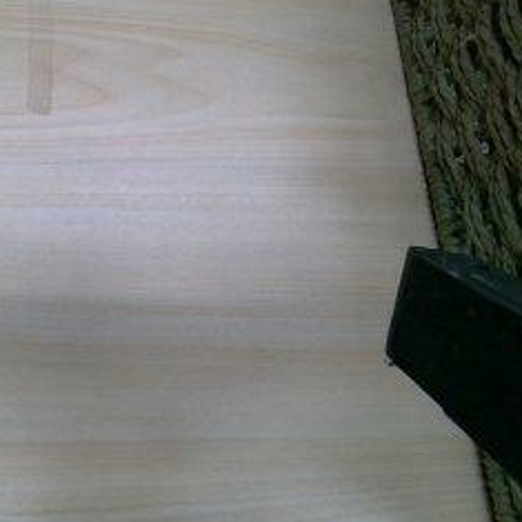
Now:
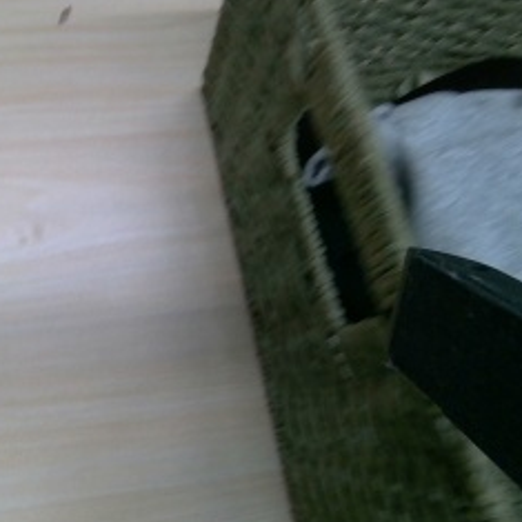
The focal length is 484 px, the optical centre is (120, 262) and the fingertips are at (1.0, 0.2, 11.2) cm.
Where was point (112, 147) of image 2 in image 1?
[270, 11]
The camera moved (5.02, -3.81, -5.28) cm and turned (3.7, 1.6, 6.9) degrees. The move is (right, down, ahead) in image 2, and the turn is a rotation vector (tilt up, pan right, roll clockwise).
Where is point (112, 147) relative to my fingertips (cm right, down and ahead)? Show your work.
In image 1: (270, 11)
Lens distortion: small
With the camera's turn undone = (270, 11) rotated by (-3.7, -1.6, -6.9) degrees = (223, 36)
Parallax in x = 223 - 112 = 111 px
Pixels from centre = 223 - 120 = 103 px
Depth = (focal length × move right - pixels from centre × move ahead) / parallax = (484 × 5.02 - 103 × (-5.28)) / 111 = (2429.68 - (-543.84)) / 111 = 2973.52 / 111 = 26.8 cm
Right of the camera = (x - centre x) × depth / focal length = (112 - 120) × 26.8 / 484 = -0.4 cm
Down from the camera = (y - centre y) × depth / focal length = (147 - 262) × 26.8 / 484 = -6.4 cm
Offset = (right, down, depth) - fingertips = (-0.4, -6.4, 26.8) - (1.0, 0.2, 11.2) = (-1.4, -6.6, 15.6) cm
Between the fingers? no
